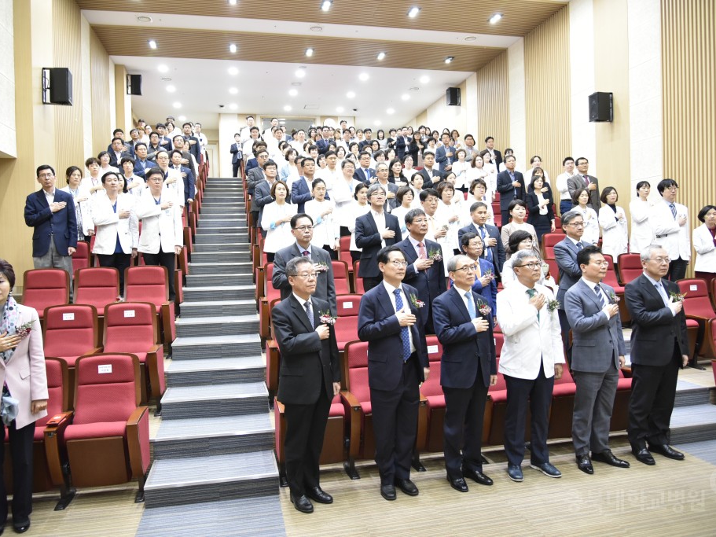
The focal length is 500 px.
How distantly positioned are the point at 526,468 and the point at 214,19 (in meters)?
8.20

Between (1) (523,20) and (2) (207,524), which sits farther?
(1) (523,20)

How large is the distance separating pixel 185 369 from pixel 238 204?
4892mm

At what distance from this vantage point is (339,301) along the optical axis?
391 cm

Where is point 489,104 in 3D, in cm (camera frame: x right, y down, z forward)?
(277, -345, 1054)

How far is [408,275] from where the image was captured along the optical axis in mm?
3398

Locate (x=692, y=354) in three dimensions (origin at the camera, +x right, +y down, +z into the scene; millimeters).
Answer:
(2947, 764, 4447)

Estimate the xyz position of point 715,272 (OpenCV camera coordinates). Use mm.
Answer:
(3520, 39, 4966)

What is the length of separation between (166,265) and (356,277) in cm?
184

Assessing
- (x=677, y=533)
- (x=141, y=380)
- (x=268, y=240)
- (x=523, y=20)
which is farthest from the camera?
(x=523, y=20)

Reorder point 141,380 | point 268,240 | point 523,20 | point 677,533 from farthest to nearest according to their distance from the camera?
point 523,20 → point 268,240 → point 141,380 → point 677,533

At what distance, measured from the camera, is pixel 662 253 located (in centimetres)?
319

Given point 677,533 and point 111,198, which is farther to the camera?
point 111,198

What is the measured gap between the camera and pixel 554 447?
11.2 ft

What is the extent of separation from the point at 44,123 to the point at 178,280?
116 inches

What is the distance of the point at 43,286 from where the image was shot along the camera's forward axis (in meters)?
4.12

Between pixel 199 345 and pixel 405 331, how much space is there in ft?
6.30

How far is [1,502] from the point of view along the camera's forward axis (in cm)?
240

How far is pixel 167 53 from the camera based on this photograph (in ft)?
31.6

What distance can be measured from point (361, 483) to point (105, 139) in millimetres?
7985

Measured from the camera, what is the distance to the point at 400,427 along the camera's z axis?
2.76m

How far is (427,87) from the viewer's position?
1239 cm

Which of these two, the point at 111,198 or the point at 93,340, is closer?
the point at 93,340
